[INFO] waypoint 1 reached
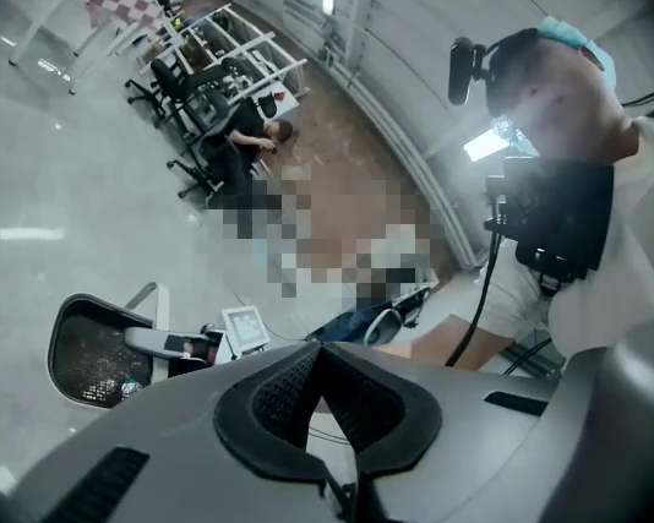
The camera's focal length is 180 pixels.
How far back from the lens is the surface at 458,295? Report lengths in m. 2.32
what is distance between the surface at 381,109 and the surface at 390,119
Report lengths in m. 0.19
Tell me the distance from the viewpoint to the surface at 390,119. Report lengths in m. 2.06
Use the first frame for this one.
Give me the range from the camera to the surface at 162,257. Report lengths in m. 0.79
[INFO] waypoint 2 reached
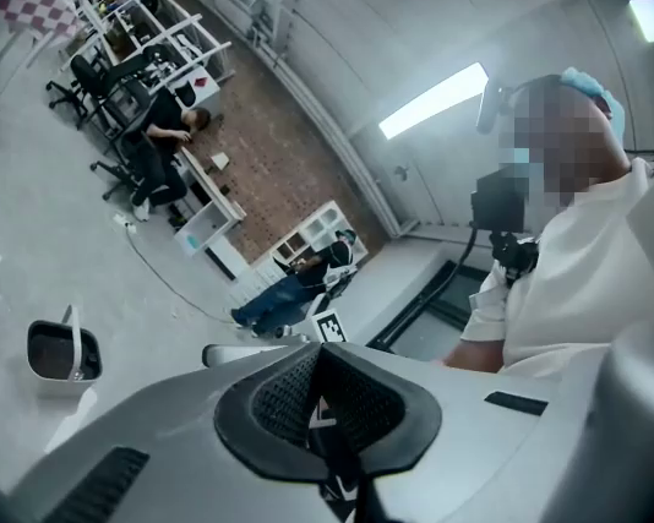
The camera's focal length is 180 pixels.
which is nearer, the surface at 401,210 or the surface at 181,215 surface at 181,215
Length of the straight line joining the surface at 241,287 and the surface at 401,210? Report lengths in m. 2.74
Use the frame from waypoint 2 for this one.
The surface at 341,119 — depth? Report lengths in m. 2.41
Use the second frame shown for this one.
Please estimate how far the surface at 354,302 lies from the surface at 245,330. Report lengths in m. 1.46
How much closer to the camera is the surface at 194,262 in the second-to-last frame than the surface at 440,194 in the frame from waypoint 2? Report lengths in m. 1.07
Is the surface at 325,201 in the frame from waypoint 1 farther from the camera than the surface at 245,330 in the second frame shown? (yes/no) Yes
